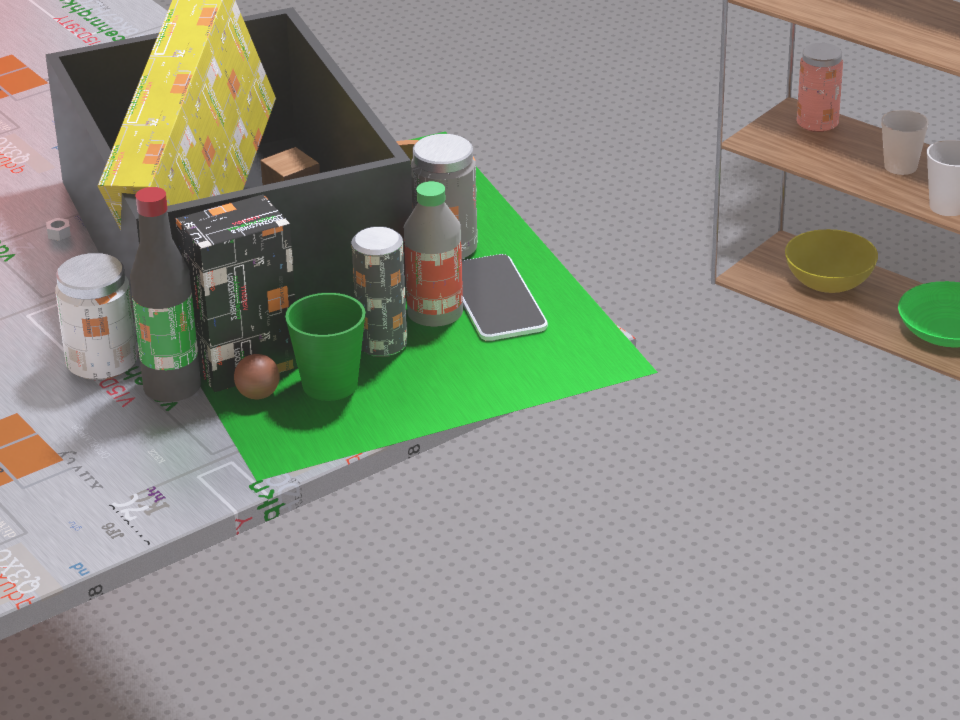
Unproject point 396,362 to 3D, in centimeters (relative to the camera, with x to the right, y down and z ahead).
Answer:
(-8.8, 0.3, 253.6)

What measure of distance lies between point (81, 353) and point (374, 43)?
9.248 ft

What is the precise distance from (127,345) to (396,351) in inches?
11.10

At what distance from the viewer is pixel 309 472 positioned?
93.74 inches

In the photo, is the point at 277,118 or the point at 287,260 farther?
the point at 277,118

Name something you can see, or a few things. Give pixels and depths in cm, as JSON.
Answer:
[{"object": "ball", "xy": [256, 376], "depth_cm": 245.5}, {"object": "bottle", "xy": [433, 259], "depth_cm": 254.3}]

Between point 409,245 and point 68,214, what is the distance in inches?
18.92

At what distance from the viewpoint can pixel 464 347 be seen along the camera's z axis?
255.7 cm

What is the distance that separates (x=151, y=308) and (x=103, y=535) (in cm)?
25.1

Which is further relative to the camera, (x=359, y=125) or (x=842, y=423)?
(x=842, y=423)

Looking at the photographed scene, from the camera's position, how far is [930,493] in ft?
12.71

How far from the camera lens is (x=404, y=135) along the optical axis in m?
4.88

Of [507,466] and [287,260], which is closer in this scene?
[287,260]

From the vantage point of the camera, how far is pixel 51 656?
11.776 ft

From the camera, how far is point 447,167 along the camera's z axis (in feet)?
8.61

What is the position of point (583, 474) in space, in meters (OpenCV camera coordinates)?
(0.170, 0.188, 3.935)

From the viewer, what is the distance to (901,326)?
167.85 inches

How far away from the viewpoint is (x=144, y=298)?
2.42 m
